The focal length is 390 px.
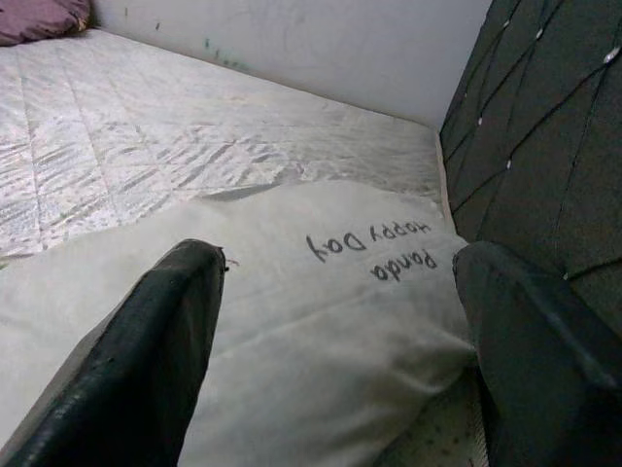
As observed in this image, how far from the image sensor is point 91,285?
0.28 m

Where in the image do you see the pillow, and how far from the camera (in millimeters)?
(291, 320), 282 millimeters

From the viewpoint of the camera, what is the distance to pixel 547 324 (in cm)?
6.6

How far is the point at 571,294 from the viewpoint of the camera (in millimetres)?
72

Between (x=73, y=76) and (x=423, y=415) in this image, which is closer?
(x=423, y=415)

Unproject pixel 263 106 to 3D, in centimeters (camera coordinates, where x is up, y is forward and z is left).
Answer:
(33.8, 109.6, 13.2)

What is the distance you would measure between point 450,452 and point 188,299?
1.320ft

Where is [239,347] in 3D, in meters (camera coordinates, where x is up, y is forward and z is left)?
(-0.077, 0.258, 0.047)

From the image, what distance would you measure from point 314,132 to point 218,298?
0.95 metres

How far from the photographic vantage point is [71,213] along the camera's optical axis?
1.874ft

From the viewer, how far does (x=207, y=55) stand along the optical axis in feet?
4.39

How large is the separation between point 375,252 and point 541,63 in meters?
0.45

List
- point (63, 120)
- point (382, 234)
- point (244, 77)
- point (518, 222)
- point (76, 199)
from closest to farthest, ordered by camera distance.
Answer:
point (382, 234)
point (518, 222)
point (76, 199)
point (63, 120)
point (244, 77)

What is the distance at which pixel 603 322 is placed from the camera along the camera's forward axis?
0.07 metres

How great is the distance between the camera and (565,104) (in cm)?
47.3

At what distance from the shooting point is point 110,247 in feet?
1.05

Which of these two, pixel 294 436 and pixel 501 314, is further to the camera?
pixel 294 436

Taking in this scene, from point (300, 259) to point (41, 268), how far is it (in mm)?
196
